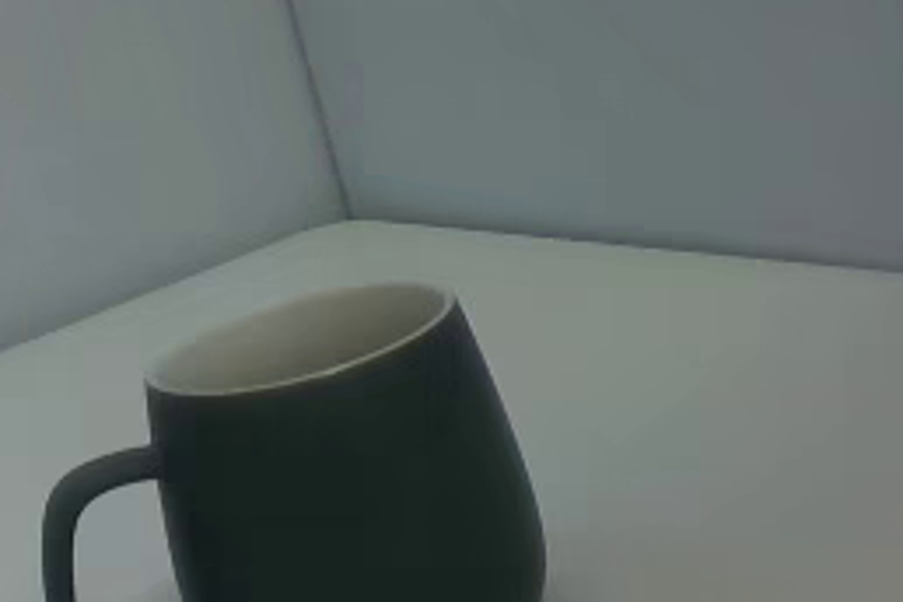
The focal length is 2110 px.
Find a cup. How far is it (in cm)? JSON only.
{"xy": [358, 512], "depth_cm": 49.7}
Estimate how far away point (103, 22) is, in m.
0.987
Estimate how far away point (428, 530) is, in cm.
50.2
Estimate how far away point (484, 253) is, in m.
0.910
